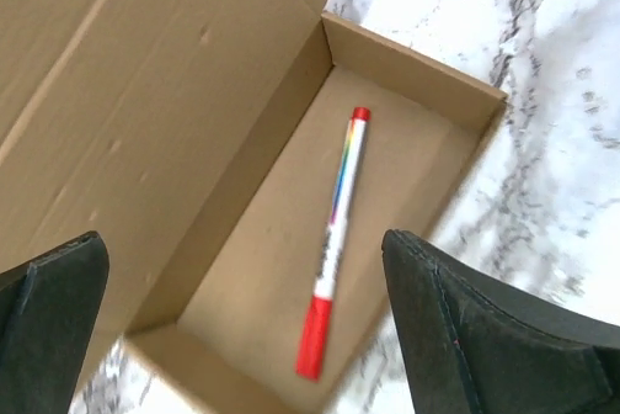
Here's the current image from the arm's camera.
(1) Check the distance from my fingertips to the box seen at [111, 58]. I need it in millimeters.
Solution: Close to 78mm.
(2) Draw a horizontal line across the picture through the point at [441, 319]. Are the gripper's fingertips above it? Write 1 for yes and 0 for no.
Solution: 1.
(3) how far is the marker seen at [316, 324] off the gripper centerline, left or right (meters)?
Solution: 0.03m right, roughly.
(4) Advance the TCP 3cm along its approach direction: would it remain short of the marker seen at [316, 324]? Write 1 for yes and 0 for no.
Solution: 0
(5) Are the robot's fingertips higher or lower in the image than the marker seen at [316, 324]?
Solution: The robot's fingertips are higher in the image.
